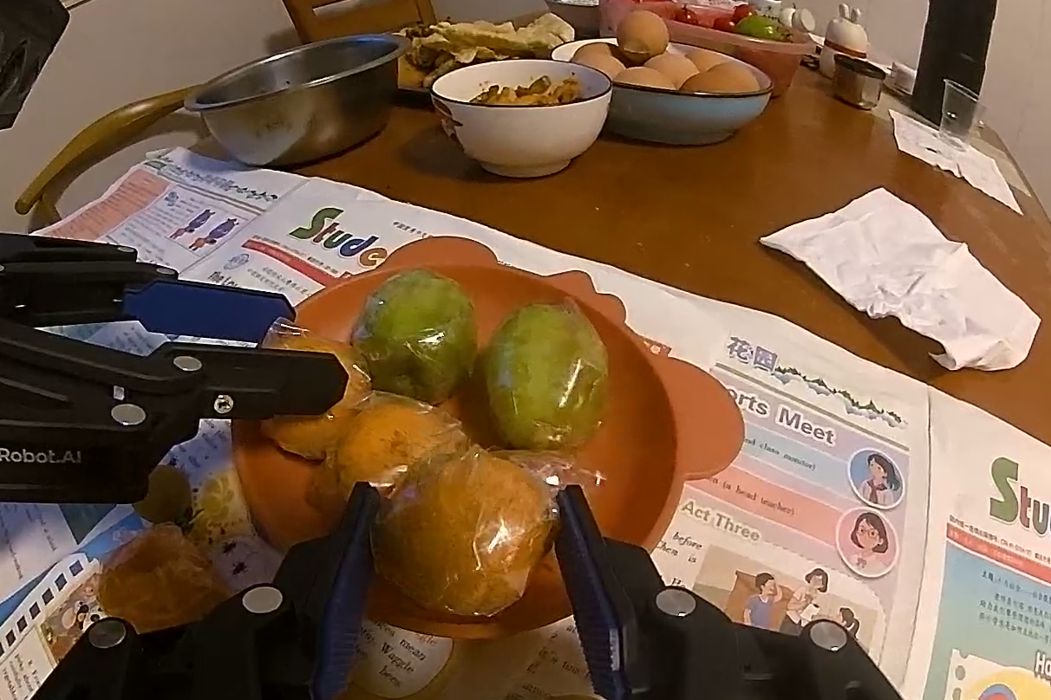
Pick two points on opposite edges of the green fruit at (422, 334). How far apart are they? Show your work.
Real size ~ 4.0 cm
Endpoints: (359, 320), (475, 347)
Size in the image = sqrt((475 - 359)**2 + (347 - 320)**2) = 119 px
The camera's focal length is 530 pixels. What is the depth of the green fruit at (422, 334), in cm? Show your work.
Depth = focal length * real size / size in the image = 530 * 4.0 / 119 = 17.8 cm
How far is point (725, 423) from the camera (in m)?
0.148
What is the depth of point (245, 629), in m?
0.070
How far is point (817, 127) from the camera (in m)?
0.384
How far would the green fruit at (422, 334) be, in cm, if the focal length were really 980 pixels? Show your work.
Depth = focal length * real size / size in the image = 980 * 4.0 / 119 = 32.9 cm
